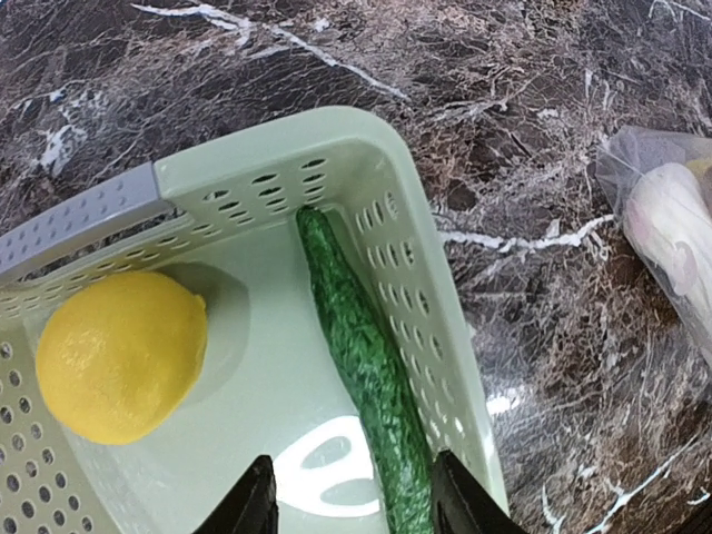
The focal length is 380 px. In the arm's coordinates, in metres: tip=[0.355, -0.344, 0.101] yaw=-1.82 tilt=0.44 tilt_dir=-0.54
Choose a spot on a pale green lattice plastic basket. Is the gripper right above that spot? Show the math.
Pale green lattice plastic basket: at (268, 395)
Going straight down, the gripper lands at: (330, 382)
Offset right in the picture: about -0.030 m
Offset up in the picture: about -0.007 m
Picture right, in the arm's axes = (cos(yaw), sin(yaw)) = (cos(-1.82), sin(-1.82)) = (-0.247, -0.969)
Picture up, in the arm's axes = (-sin(yaw), cos(yaw)) = (0.969, -0.247)
Move = offset right * picture right + offset up * picture up = -0.030 * (-0.247, -0.969) + (-0.007) * (0.969, -0.247) = (0.001, 0.031) m
Target = tip + move = (0.355, -0.344) + (0.001, 0.031) = (0.356, -0.313) m
Length of the move = sqrt(0.001^2 + 0.031^2) = 0.031 m
Lined up (within 0.02 m)? 0.031 >= 0.02, so no
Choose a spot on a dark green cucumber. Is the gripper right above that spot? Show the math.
Dark green cucumber: at (364, 353)
Going straight down, the gripper lands at: (330, 382)
Offset right in the picture: about 0.012 m
Offset up in the picture: about 0.019 m
Picture right, in the arm's axes = (cos(yaw), sin(yaw)) = (cos(-1.82), sin(-1.82)) = (-0.247, -0.969)
Picture up, in the arm's axes = (-sin(yaw), cos(yaw)) = (0.969, -0.247)
Move = offset right * picture right + offset up * picture up = 0.012 * (-0.247, -0.969) + 0.019 * (0.969, -0.247) = (0.015, -0.016) m
Target = tip + move = (0.355, -0.344) + (0.015, -0.016) = (0.370, -0.360) m
Length of the move = sqrt(0.015^2 + (-0.016)^2) = 0.022 m
Lined up (within 0.02 m)? 0.022 >= 0.02, so no
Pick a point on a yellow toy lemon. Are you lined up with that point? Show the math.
Yellow toy lemon: at (122, 347)
Going straight down, the gripper lands at: (330, 382)
Offset right in the picture: about -0.078 m
Offset up in the picture: about 0.027 m
Picture right, in the arm's axes = (cos(yaw), sin(yaw)) = (cos(-1.82), sin(-1.82)) = (-0.247, -0.969)
Picture up, in the arm's axes = (-sin(yaw), cos(yaw)) = (0.969, -0.247)
Move = offset right * picture right + offset up * picture up = -0.078 * (-0.247, -0.969) + 0.027 * (0.969, -0.247) = (0.045, 0.069) m
Target = tip + move = (0.355, -0.344) + (0.045, 0.069) = (0.400, -0.275) m
Length of the move = sqrt(0.045^2 + 0.069^2) = 0.082 m
Lined up (within 0.02 m)? 0.082 >= 0.02, so no
